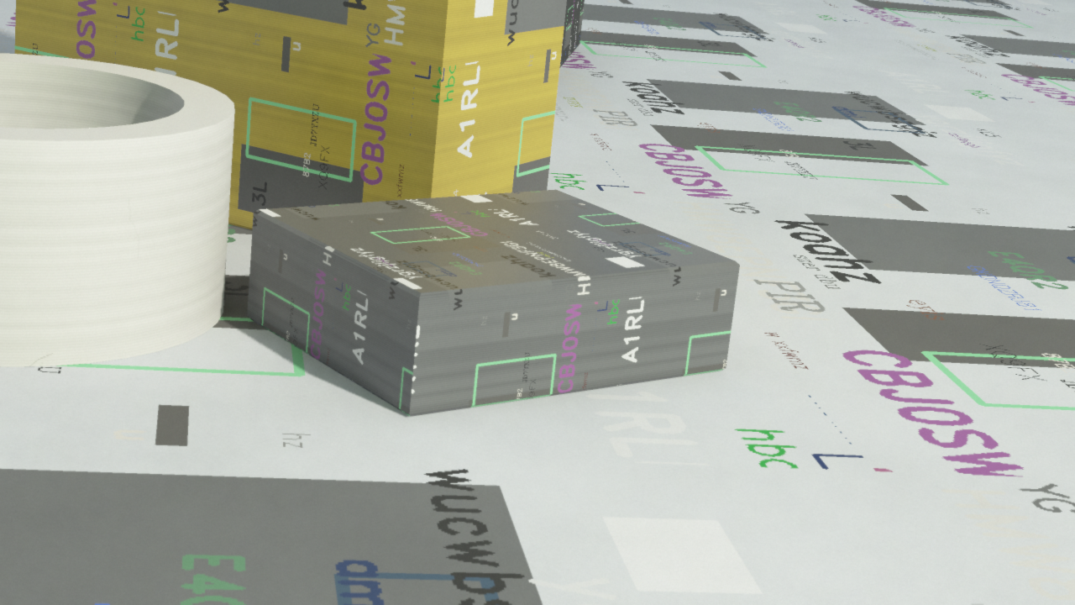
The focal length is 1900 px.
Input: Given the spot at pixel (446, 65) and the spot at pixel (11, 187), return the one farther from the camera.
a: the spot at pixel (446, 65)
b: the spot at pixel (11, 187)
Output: a
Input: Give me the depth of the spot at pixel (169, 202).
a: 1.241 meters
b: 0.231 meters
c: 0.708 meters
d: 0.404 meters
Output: d
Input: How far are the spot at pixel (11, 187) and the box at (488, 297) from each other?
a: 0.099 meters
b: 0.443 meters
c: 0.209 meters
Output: a
